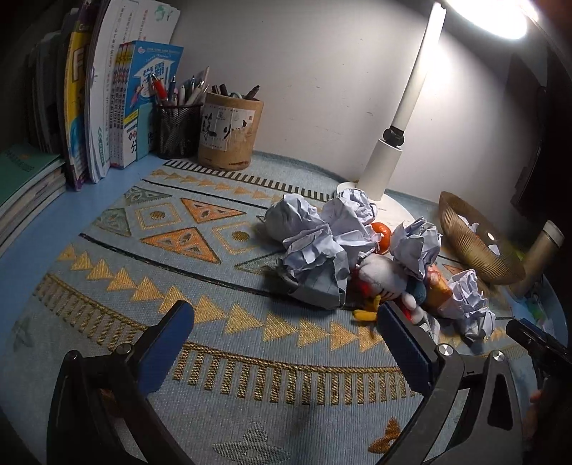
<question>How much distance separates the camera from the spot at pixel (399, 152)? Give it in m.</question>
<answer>0.302</answer>
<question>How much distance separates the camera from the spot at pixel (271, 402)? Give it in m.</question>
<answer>0.112</answer>
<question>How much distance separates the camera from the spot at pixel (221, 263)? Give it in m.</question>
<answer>0.193</answer>
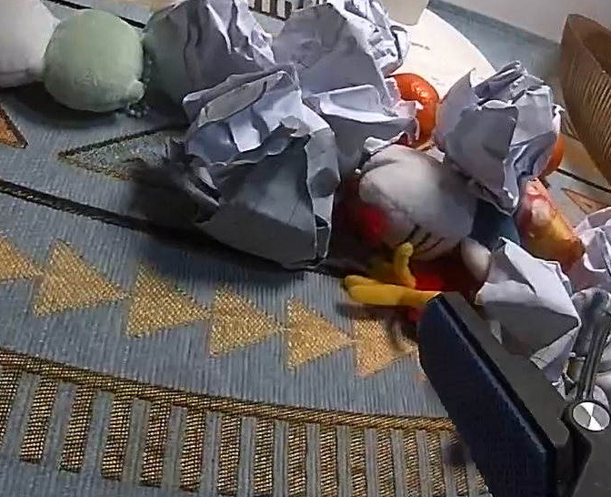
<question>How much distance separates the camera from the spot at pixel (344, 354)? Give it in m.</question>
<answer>0.195</answer>
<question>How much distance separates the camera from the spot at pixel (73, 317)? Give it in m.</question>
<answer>0.155</answer>
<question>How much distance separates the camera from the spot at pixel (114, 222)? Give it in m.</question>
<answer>0.182</answer>
